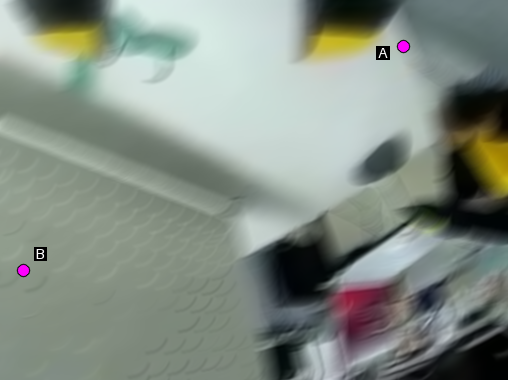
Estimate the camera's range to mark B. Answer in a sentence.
The camera is 205 mm from mark B.
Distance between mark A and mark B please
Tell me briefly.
476 mm
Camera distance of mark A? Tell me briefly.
315 mm or so.
